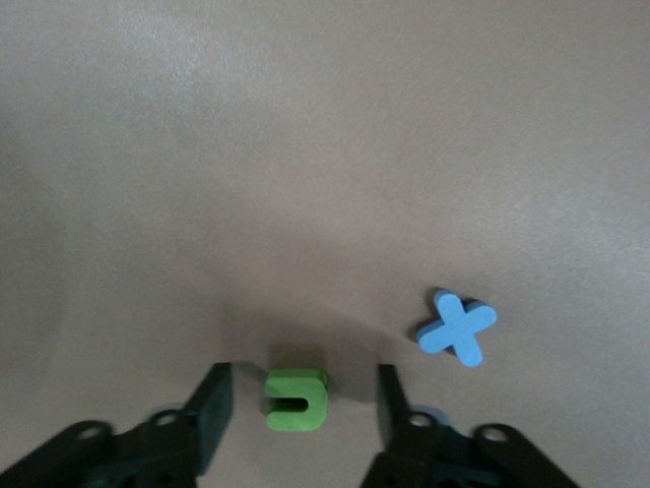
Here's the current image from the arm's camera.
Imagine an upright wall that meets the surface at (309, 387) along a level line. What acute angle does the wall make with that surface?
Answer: 88 degrees
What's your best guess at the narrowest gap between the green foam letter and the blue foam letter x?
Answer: 3.8 centimetres
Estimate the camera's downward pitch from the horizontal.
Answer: 81 degrees
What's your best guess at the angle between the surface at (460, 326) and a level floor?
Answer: 0 degrees
